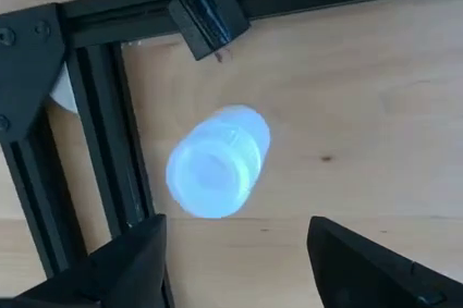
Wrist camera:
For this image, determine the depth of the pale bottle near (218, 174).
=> around 130 mm
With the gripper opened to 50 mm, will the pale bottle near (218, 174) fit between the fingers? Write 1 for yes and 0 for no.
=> 1
